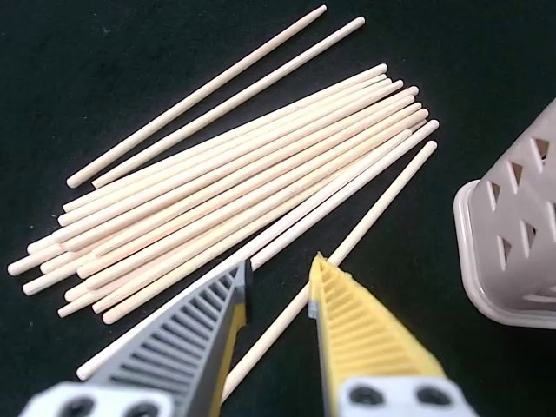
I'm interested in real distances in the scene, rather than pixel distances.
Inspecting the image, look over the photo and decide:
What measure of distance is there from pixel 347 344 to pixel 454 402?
2.9 cm

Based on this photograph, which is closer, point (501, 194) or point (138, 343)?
point (138, 343)

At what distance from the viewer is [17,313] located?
0.172 metres

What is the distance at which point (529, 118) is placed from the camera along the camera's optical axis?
0.225m

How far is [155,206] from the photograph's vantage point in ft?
0.621

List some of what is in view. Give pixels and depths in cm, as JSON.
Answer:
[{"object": "chopsticks", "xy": [234, 191], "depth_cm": 19.3}]

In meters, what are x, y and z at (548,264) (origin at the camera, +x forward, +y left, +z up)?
(0.132, -0.093, -0.020)

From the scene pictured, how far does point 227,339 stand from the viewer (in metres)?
0.106

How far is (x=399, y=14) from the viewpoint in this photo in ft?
0.855

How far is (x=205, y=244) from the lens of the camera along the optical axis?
7.20 inches

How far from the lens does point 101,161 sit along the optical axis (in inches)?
7.96

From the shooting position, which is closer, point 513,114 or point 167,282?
point 167,282

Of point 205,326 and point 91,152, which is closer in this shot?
point 205,326

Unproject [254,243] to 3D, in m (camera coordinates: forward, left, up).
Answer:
(0.183, 0.007, -0.019)

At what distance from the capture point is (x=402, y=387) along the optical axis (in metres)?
0.078

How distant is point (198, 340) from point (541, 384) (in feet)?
0.508

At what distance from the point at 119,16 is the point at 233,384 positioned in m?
0.227

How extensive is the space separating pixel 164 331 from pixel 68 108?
6.76 inches
